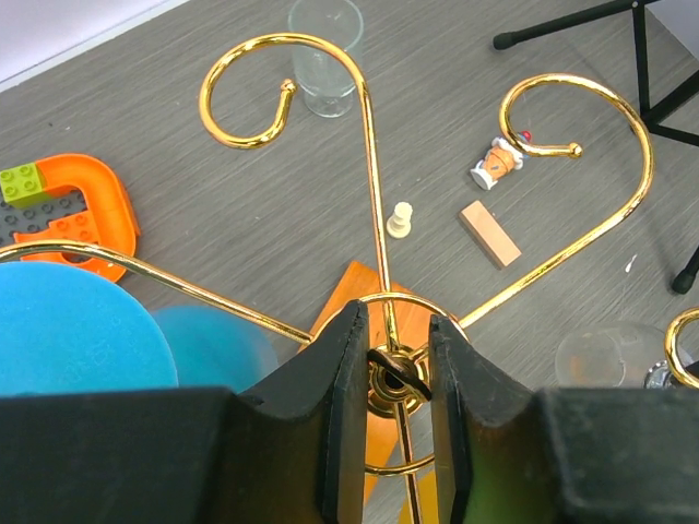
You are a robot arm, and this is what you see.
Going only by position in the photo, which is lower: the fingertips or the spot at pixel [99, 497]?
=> In the photo, the spot at pixel [99, 497] appears lower than the fingertips.
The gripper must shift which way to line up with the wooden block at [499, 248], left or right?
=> It's right for the wooden block at [499, 248].
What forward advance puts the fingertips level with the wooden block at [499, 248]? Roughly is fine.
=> About 25 centimeters.
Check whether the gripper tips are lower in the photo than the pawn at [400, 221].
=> Yes.
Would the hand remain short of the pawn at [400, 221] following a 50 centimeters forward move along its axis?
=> no
